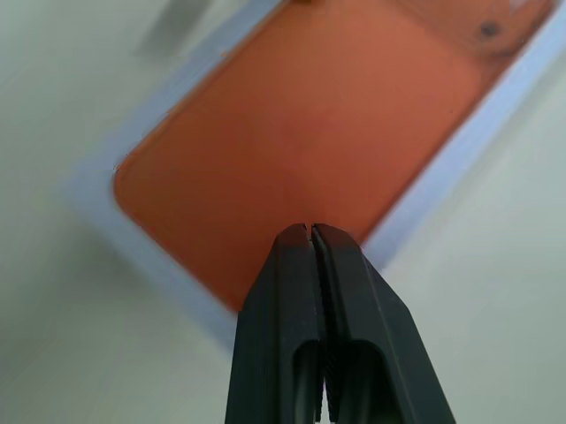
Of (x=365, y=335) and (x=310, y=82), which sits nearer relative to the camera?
(x=365, y=335)

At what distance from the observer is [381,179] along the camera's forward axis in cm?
10.2

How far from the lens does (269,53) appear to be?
117mm

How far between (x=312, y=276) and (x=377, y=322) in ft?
0.050

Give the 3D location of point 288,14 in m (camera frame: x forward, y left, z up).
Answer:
(0.123, -0.004, 0.070)

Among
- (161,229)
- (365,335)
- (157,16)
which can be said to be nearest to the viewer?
(365,335)

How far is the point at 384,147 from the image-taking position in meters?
0.103

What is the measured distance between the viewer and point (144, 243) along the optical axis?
0.097 metres

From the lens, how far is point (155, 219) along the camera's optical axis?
0.098m

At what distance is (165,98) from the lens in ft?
0.364

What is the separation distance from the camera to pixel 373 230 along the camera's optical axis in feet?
0.332

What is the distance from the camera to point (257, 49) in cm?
11.7

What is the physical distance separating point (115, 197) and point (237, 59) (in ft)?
0.196

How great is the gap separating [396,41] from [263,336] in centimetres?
10.7

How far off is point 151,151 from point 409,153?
77mm

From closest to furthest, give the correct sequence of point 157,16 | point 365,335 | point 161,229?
point 365,335, point 161,229, point 157,16

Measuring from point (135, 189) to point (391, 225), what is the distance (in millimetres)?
75

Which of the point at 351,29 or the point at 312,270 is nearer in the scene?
the point at 312,270

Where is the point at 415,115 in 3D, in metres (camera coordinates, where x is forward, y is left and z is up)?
(0.106, -0.042, 0.029)

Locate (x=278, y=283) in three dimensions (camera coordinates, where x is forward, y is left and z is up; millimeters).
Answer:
(68, 0, -14)

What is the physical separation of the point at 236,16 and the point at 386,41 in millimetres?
54

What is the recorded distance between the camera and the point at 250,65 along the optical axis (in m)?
0.115
